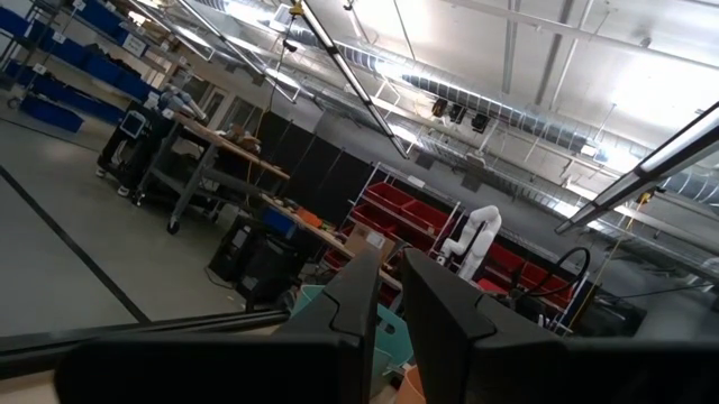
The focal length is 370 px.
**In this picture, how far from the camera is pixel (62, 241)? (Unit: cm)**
That's 222.6 centimeters.

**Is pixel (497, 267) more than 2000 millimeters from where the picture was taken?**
Yep

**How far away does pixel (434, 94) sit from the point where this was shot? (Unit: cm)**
Somewhere near 364.1 centimeters.

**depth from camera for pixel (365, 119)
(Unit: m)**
It's 4.704 meters away.

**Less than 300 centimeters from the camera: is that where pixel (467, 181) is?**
Nope

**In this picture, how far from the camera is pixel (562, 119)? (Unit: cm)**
Roughly 307.0 centimeters.

